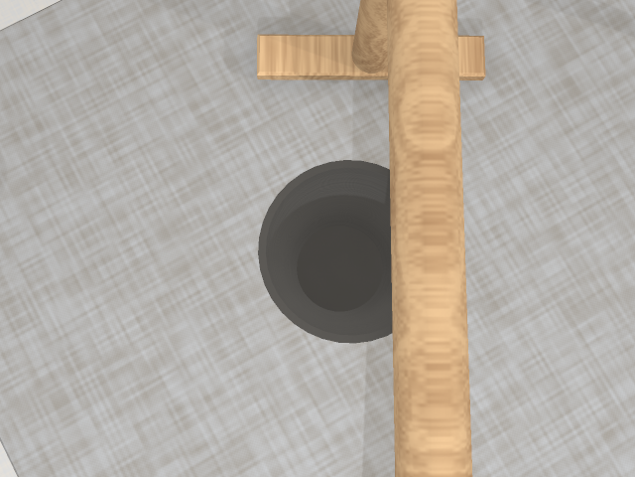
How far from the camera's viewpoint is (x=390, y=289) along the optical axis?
1.001ft

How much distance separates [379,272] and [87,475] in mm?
244

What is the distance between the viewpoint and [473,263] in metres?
0.445

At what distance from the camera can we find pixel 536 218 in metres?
0.450

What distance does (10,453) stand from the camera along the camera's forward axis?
0.423 meters

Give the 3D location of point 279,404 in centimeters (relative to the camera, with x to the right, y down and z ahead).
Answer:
(-2.5, 11.1, 43.0)

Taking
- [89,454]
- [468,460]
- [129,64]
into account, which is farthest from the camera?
[129,64]

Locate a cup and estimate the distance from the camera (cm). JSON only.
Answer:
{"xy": [331, 251], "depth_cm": 33.4}

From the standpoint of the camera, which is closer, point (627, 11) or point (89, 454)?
point (89, 454)

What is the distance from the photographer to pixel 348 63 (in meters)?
0.450

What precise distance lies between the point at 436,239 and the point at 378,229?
0.086 metres

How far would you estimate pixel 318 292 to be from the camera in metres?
0.332

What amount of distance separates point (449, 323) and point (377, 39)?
8.97 inches

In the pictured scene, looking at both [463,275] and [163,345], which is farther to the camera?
[163,345]

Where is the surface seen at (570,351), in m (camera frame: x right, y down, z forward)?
(0.171, 0.076, 0.438)

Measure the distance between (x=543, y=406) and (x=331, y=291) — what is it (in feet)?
0.642

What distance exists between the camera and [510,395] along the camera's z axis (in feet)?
1.424

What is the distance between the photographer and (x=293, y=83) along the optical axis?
46.0cm
